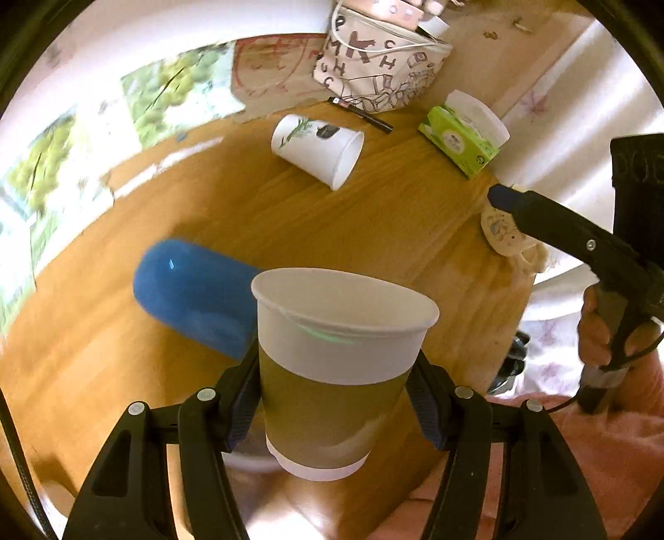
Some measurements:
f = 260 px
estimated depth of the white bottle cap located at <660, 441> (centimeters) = no white bottle cap in view
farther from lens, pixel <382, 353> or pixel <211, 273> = pixel <211, 273>
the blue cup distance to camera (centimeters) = 15.4
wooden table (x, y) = <374, 233>
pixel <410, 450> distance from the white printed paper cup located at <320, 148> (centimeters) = 31.7
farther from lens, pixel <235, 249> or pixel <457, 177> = pixel <457, 177>
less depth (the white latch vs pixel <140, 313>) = not in this picture
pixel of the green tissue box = <461, 137>
